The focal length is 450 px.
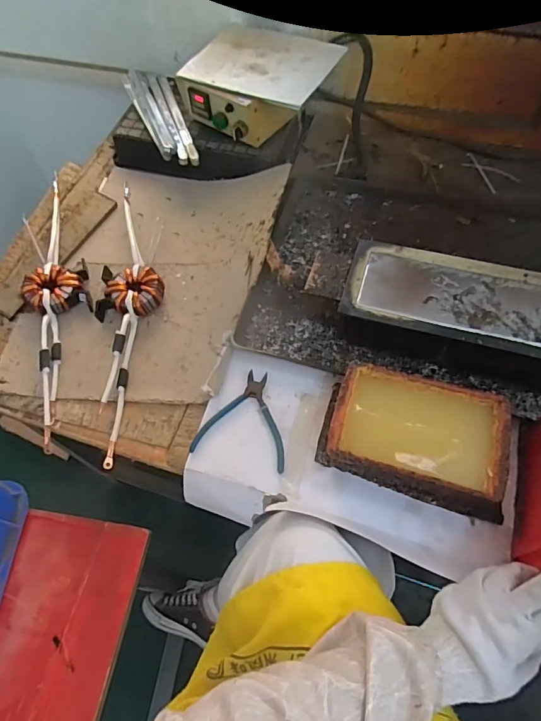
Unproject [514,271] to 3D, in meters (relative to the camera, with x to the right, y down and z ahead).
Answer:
(0.341, -0.124, 0.628)

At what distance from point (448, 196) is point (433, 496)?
21.94 inches

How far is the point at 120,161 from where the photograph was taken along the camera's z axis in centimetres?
95.0

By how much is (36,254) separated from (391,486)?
0.730m

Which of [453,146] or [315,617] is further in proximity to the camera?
[453,146]

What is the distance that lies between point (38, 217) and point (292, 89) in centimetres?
53.5

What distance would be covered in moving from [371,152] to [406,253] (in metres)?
0.357

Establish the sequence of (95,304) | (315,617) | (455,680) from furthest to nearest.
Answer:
1. (95,304)
2. (315,617)
3. (455,680)

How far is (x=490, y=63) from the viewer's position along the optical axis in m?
0.827

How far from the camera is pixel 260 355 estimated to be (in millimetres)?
666

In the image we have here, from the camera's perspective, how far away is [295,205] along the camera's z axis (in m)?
0.827

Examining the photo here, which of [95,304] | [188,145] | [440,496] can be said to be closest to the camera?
[440,496]

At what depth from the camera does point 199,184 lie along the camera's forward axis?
0.911 m

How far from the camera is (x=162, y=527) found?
125.4 centimetres

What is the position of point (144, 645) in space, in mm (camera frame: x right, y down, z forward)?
(-262, 592, 933)

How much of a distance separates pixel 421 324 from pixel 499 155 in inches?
21.23

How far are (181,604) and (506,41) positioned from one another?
115.9cm

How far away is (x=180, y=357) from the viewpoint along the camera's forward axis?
715mm

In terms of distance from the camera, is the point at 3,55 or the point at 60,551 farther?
the point at 3,55

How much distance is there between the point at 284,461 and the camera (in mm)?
588

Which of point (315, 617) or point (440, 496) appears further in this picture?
point (440, 496)

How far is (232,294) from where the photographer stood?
29.22 inches

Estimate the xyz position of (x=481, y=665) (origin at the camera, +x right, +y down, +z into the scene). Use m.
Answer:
(0.184, 0.266, 0.391)
